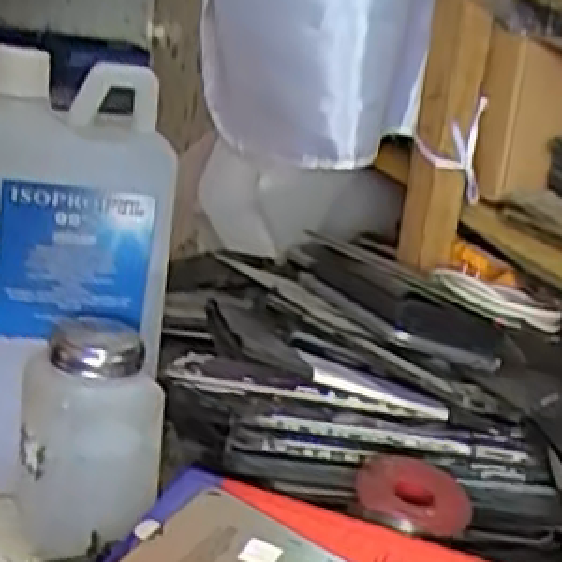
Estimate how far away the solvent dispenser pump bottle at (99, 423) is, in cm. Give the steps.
Edges: (92, 317), (77, 556)
Real size ≈ 11.0 cm
Size in the image = sqrt((92 - 77)^2 + (556 - 317)^2) = 239 px
Focal length ≈ 1050 px
Distance = focal length * real size / size in the image = 1050 * 11.0 / 239 = 48.3 cm
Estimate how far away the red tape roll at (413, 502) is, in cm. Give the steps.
Edges: (356, 477), (473, 516)
Real size ≈ 5.5 cm
Size in the image = sqrt((473 - 356)^2 + (516 - 477)^2) = 123 px
Distance = focal length * real size / size in the image = 1050 * 5.5 / 123 = 47.0 cm
